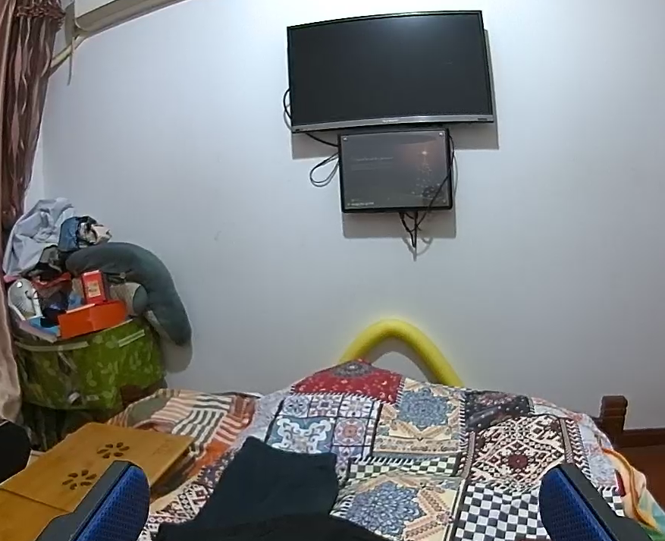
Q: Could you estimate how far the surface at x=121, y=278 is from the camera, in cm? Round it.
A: about 175 centimeters
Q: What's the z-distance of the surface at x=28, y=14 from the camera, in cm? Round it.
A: about 171 centimeters
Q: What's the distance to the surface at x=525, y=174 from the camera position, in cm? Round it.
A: about 159 centimeters
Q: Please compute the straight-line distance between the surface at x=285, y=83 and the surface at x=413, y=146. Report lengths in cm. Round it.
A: about 57 centimeters
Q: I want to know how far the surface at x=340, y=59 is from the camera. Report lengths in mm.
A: about 1627 millimeters
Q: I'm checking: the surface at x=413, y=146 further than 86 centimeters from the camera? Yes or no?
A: yes
